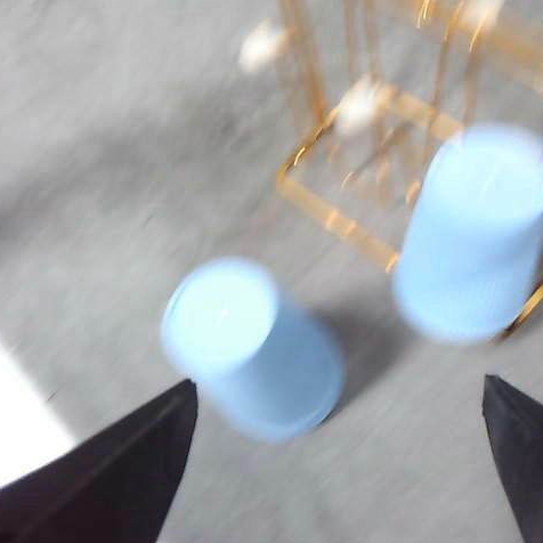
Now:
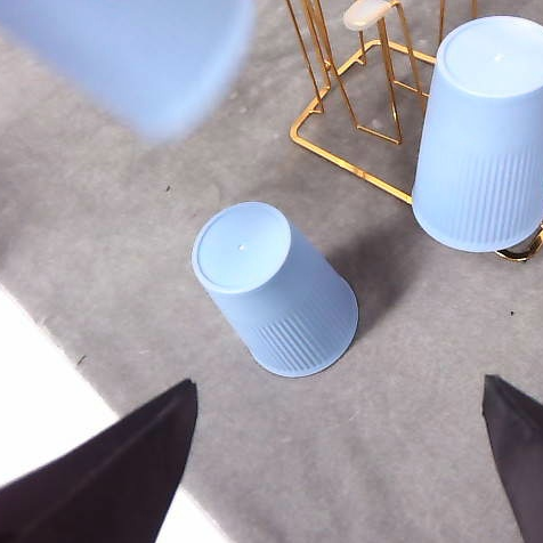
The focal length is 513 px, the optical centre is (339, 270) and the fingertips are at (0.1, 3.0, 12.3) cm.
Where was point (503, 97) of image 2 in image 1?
[493, 221]
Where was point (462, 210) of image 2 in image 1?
[445, 305]
